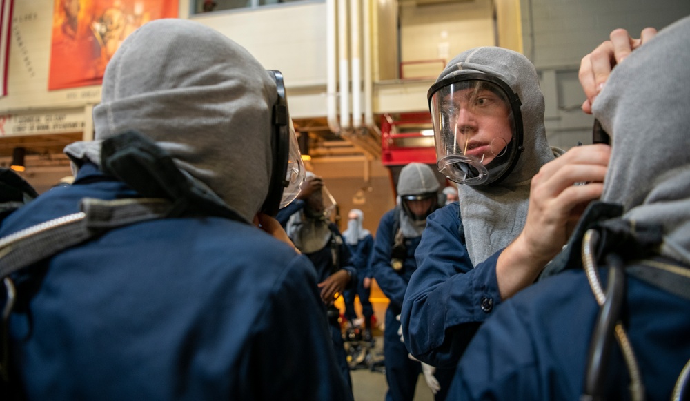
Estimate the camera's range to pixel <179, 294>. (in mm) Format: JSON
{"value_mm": 544}
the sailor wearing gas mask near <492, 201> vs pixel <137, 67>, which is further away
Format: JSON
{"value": "sailor wearing gas mask near <492, 201>"}
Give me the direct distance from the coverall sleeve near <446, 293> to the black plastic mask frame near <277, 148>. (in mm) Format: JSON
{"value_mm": 363}
